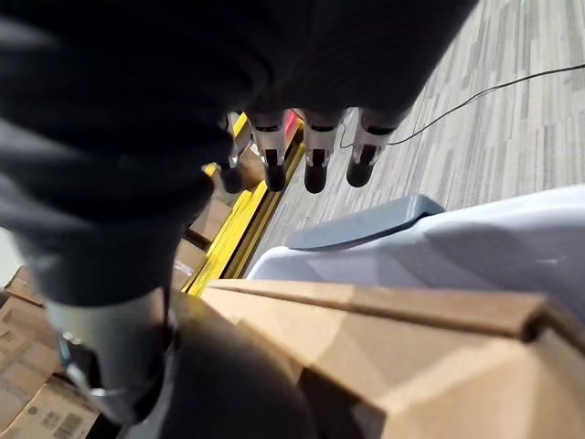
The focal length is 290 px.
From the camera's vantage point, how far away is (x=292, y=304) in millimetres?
144

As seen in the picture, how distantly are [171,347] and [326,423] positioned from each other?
0.181ft

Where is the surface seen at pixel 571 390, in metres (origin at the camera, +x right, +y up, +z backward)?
(0.082, -0.043, -0.080)

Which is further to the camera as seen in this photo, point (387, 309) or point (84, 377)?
point (387, 309)

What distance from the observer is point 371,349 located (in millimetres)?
101

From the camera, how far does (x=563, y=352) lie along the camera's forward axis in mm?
77

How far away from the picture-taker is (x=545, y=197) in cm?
14.0

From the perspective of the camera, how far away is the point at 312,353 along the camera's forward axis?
0.114 meters

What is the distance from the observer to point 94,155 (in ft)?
0.175

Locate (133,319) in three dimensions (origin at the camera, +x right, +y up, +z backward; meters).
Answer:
(-0.036, -0.021, -0.073)

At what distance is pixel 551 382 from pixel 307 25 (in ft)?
0.367

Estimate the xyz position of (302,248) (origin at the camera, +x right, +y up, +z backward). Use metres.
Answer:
(0.026, -0.015, -0.316)

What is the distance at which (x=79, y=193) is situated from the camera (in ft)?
0.183

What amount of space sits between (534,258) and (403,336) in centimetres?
10.6

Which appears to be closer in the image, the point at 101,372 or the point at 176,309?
the point at 101,372

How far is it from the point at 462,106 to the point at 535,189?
0.532m

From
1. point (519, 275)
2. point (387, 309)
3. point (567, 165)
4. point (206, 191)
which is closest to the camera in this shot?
point (206, 191)

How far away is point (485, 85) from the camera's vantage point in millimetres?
1016

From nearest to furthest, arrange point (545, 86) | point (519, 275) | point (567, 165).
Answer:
point (519, 275)
point (567, 165)
point (545, 86)

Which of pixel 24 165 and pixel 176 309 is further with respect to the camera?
pixel 176 309

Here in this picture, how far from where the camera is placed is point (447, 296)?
9.9cm

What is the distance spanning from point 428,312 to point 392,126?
0.076 meters

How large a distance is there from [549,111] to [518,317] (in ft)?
3.245
